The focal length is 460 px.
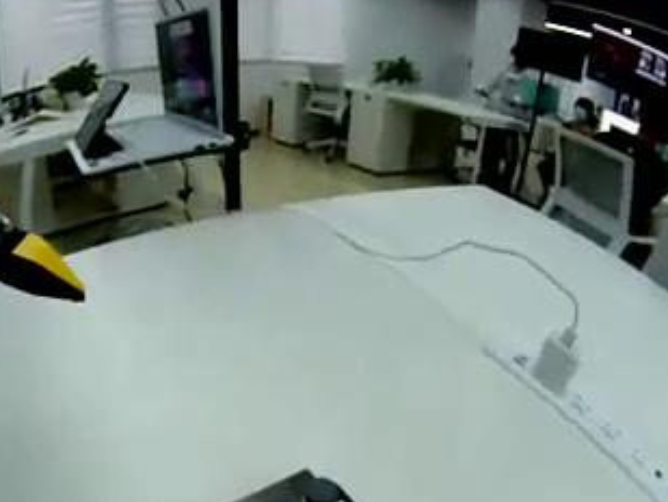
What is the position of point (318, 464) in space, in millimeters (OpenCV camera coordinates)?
(-8, 155, 310)

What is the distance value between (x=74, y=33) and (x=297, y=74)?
7.776ft

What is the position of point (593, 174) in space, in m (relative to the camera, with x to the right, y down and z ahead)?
(1.187, -0.435, 1.869)

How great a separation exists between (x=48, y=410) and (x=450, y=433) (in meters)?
0.35

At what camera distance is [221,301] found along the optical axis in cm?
50.1

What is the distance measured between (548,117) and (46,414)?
418.3cm

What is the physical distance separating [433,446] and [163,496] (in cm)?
21.6

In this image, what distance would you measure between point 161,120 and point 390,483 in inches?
36.32

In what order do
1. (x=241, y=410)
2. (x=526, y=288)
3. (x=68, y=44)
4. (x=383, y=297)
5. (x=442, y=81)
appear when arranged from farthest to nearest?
1. (x=442, y=81)
2. (x=68, y=44)
3. (x=526, y=288)
4. (x=383, y=297)
5. (x=241, y=410)

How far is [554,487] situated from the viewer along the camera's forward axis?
1.033ft

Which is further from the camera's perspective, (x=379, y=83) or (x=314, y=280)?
(x=379, y=83)

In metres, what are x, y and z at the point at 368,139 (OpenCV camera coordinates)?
(0.322, -0.994, 3.978)

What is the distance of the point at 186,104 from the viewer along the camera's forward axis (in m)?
0.88

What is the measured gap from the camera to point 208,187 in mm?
3133

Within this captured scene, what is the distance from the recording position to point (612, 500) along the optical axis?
0.31 meters

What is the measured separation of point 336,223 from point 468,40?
646.9 centimetres

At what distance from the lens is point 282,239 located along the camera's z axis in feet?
2.20

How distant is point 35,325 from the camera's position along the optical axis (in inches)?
16.81

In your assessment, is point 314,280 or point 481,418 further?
point 314,280

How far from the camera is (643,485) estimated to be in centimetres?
32.5

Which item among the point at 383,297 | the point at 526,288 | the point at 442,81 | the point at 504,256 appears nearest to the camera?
the point at 383,297

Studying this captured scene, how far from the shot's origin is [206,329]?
449mm

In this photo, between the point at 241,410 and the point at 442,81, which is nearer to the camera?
the point at 241,410
